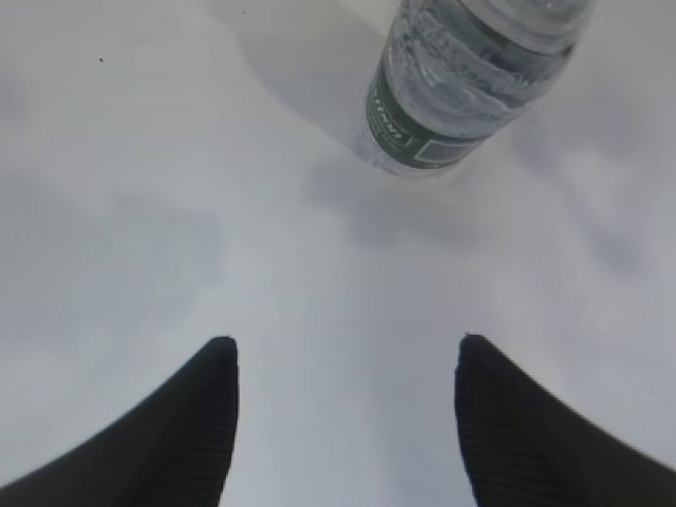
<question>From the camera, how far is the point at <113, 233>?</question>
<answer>roughly 25.8 cm</answer>
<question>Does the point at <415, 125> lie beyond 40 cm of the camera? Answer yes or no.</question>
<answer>no</answer>
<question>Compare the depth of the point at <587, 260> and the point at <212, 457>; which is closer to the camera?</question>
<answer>the point at <212, 457></answer>
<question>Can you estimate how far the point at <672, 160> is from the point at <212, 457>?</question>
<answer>roughly 28.9 cm</answer>
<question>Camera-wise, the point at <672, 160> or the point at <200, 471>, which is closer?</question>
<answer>the point at <200, 471></answer>
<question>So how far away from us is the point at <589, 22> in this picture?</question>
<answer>roughly 28.9 cm</answer>
